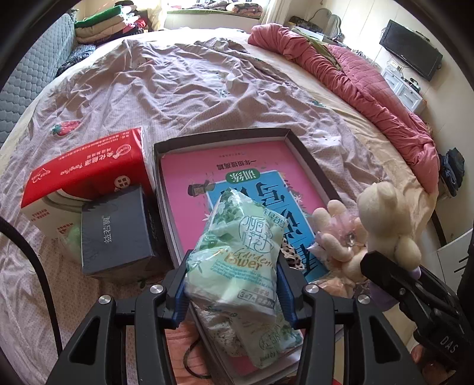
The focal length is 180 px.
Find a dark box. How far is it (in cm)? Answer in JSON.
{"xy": [124, 245], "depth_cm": 12.7}
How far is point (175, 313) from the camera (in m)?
0.07
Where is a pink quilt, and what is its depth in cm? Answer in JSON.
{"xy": [361, 87], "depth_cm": 48.6}
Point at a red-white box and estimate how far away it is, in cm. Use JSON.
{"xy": [107, 165], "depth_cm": 13.7}
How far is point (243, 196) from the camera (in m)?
0.12
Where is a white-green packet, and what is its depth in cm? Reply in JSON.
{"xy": [231, 276], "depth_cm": 8.2}
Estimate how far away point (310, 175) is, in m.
0.27
